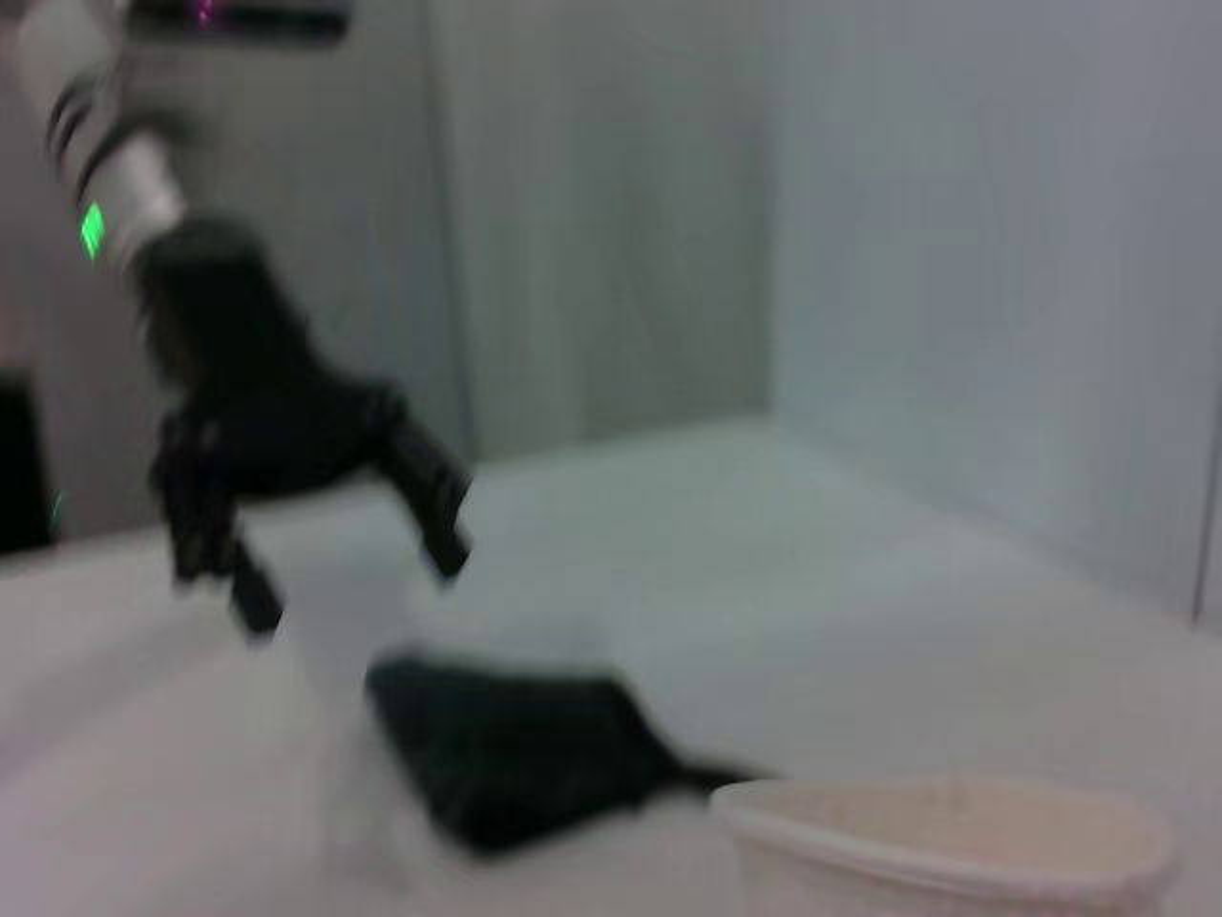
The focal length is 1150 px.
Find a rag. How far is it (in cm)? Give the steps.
Position in the image: (514, 746)
Edge pixels: (544, 838), (564, 676)
Size in the image = √((564 − 544)² + (838 − 676)²) = 163 px
Physical size ≈ 5.9 cm
Depth = focal length × physical size / size in the image = 1150 × 5.9 / 163 = 41.6 cm
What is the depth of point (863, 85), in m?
0.690
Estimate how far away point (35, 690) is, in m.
0.542
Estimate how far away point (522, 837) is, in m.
0.406
